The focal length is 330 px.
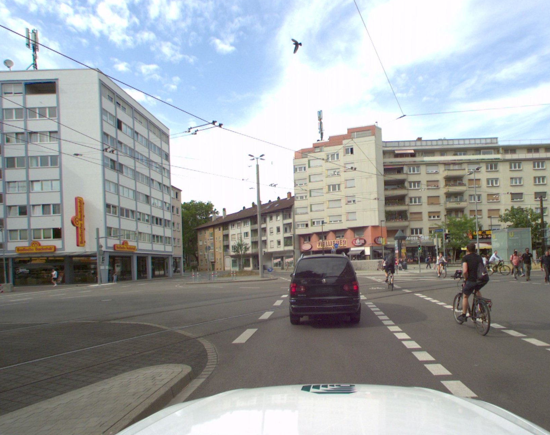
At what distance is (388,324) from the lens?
7.20 meters

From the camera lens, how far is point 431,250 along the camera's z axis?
5898 cm

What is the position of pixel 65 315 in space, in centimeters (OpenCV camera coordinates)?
(-717, 346, 1241)

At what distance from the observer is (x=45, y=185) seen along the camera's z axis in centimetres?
4395

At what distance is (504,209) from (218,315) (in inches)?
2396

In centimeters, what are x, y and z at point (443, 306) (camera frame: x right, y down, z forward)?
(515, 265, 914)

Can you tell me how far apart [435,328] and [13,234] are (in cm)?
5003

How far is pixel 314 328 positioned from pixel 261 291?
37.0 ft

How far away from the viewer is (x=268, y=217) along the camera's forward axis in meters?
74.6

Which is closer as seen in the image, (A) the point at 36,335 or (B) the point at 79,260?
(A) the point at 36,335

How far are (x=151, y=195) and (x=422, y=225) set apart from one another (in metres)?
44.7

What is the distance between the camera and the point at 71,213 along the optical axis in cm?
4267

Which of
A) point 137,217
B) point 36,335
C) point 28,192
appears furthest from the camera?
point 137,217

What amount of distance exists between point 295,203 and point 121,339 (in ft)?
195

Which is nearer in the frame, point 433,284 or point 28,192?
point 433,284

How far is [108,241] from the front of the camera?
140 ft

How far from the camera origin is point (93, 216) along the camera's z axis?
42.3 m

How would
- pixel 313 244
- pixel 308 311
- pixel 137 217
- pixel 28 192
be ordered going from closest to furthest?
pixel 308 311 < pixel 28 192 < pixel 137 217 < pixel 313 244

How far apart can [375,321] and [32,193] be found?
4741cm

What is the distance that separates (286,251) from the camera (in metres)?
67.0

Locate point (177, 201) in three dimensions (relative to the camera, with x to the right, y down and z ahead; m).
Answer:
(-16.83, -2.57, 63.63)

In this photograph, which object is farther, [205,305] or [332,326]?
[205,305]

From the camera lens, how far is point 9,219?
43.7 meters
